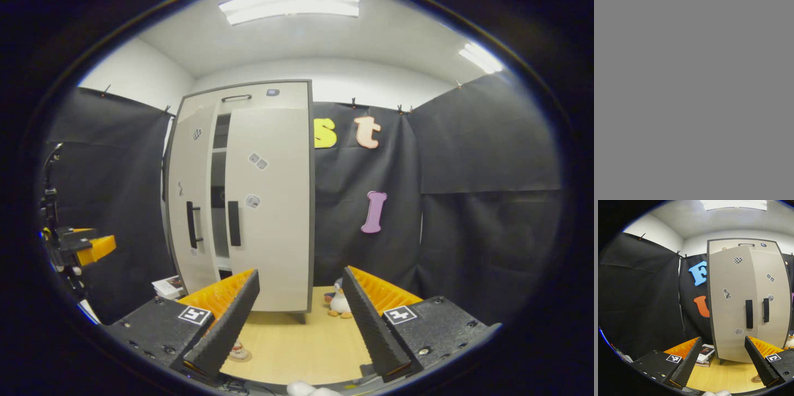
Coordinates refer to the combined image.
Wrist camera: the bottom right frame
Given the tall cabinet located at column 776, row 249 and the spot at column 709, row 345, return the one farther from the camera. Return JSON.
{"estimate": "spot at column 709, row 345"}
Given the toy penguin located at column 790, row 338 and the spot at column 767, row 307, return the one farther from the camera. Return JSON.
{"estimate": "toy penguin located at column 790, row 338"}
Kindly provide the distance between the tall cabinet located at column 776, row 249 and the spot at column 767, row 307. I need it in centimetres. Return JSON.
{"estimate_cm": 49.6}
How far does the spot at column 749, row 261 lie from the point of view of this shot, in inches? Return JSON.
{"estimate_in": 12.1}
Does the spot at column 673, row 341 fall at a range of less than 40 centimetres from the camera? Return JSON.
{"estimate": false}
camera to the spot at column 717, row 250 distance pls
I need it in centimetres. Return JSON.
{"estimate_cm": 47.3}
